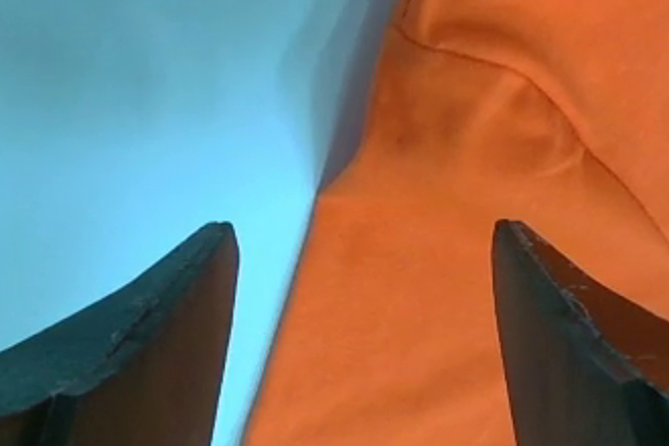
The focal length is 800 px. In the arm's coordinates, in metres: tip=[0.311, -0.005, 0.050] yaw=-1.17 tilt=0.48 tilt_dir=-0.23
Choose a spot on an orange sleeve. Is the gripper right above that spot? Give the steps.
Orange sleeve: at (404, 333)
Spot straight below the gripper: (302, 133)
Offset right in the picture ≈ 0.025 m
Offset up in the picture ≈ -0.064 m
Picture right, in the arm's axes = (cos(yaw), sin(yaw)) = (cos(-1.17), sin(-1.17)) = (0.390, -0.921)
Picture up, in the arm's axes = (-sin(yaw), cos(yaw)) = (0.921, 0.390)
Move = offset right × picture right + offset up × picture up = 0.025 × (0.390, -0.921) + (-0.064) × (0.921, 0.390) = (-0.049, -0.048) m
New position = tip + move = (0.311, -0.005) + (-0.049, -0.048) = (0.262, -0.053) m
Length of the move = √((-0.049)² + (-0.048)²) = 0.069 m
Lined up (within 0.02 m)? 0.069 ≥ 0.02, so no
